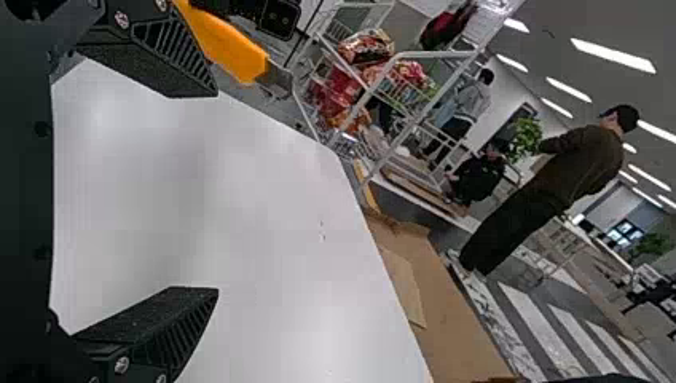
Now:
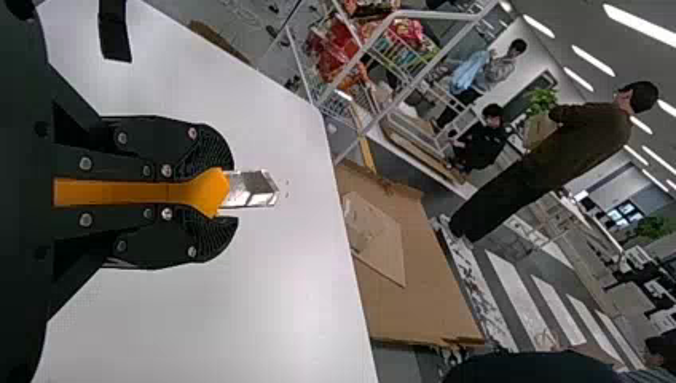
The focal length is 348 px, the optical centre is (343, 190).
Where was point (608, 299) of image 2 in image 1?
[628, 322]
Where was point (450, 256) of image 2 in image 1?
[465, 291]
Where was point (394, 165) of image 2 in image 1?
[396, 204]
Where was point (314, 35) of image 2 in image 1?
[315, 84]
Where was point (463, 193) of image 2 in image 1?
[466, 227]
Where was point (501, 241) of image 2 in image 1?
[512, 272]
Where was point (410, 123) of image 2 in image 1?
[405, 162]
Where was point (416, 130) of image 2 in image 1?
[412, 168]
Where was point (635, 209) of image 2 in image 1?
[633, 228]
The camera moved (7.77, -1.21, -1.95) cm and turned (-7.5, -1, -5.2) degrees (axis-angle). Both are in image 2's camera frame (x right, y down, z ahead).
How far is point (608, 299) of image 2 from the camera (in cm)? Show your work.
Match in image 1: (628, 322)
Lens distortion: small
With the camera's turn undone = (628, 322) rotated by (7.5, 1, 5.2) degrees = (615, 298)
Disparity in x = 615 - 608 = 7 px, too small to triangulate
Depth: about 535.8 cm
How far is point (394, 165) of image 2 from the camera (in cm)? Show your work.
Match in image 1: (396, 204)
Lens distortion: small
With the camera's turn undone = (396, 204) rotated by (7.5, 1, 5.2) degrees = (403, 163)
Disparity in x = 403 - 394 = 9 px, too small to triangulate
Depth: about 338.7 cm
